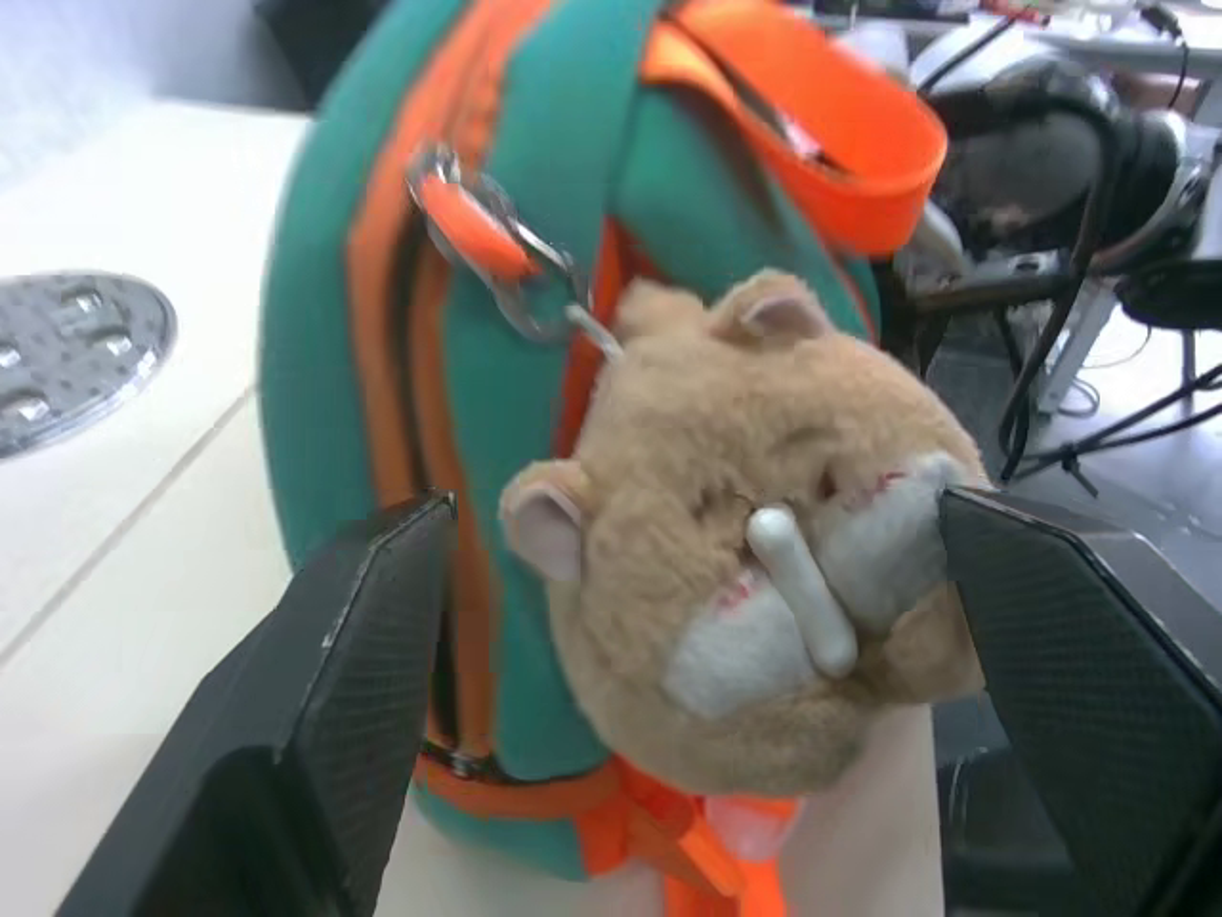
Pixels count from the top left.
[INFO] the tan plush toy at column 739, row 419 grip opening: 0.071 metres
